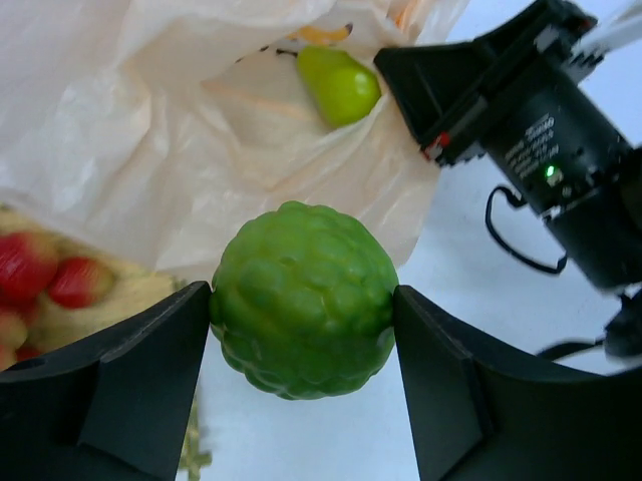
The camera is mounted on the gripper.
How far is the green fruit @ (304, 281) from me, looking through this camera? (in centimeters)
12.4 centimeters.
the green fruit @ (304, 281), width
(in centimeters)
6.2 centimeters.
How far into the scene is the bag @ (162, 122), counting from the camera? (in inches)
9.3 inches.
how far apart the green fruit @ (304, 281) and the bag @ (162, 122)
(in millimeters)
168 millimeters.
